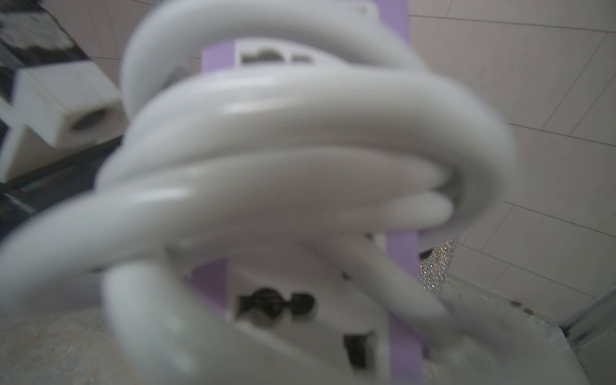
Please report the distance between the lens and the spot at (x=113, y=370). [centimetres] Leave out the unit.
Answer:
30.1
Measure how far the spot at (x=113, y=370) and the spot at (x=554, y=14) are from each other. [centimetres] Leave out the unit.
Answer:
81.2
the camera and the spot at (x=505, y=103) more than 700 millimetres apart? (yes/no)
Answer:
No.
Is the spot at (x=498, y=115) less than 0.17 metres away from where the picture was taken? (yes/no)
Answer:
No.
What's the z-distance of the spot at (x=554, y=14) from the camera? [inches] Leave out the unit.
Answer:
13.0
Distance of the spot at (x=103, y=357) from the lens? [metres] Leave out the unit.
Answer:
0.312
